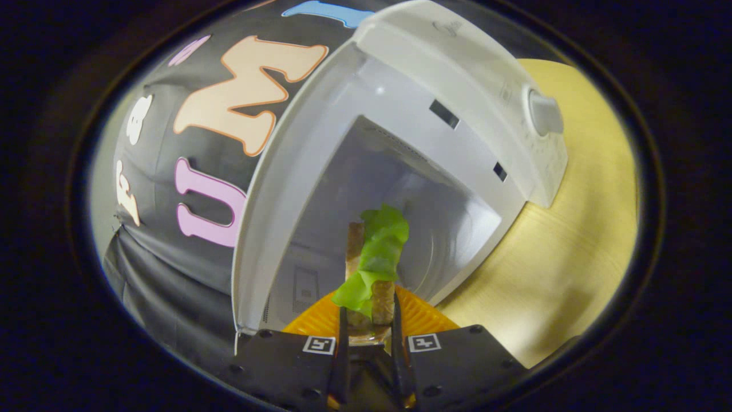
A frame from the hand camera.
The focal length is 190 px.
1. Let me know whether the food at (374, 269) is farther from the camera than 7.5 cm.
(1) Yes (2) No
1
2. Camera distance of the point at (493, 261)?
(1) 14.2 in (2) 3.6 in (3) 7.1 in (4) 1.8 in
3
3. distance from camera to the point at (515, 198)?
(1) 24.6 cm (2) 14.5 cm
2
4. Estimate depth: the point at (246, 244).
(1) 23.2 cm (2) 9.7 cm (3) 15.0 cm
2
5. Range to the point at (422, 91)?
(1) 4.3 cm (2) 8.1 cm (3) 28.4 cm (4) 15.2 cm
2
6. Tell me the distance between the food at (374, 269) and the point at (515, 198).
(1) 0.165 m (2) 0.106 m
1
